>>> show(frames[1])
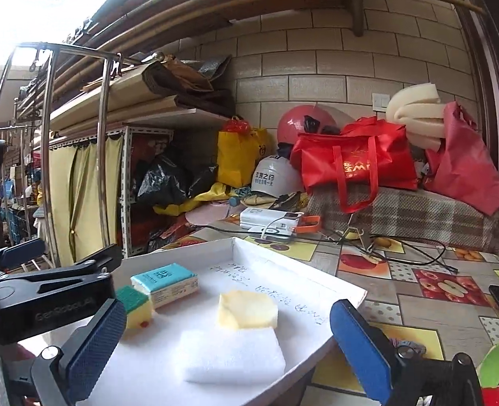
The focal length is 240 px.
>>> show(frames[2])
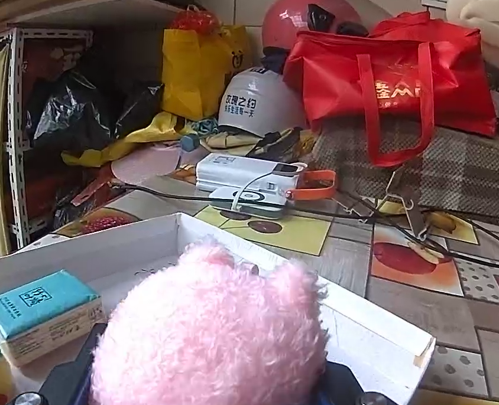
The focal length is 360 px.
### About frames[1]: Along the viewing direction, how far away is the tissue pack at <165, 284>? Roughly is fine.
It's 26 centimeters away.

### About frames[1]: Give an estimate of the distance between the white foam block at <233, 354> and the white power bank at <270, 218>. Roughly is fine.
~42 centimeters

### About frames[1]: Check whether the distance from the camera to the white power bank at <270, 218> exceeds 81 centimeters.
no

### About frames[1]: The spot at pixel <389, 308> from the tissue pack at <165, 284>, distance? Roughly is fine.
Best guess: 30 centimeters.

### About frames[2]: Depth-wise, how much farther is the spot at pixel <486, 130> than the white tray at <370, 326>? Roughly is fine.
The spot at pixel <486, 130> is farther by 38 centimeters.

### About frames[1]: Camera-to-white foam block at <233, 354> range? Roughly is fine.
Around 17 centimeters.

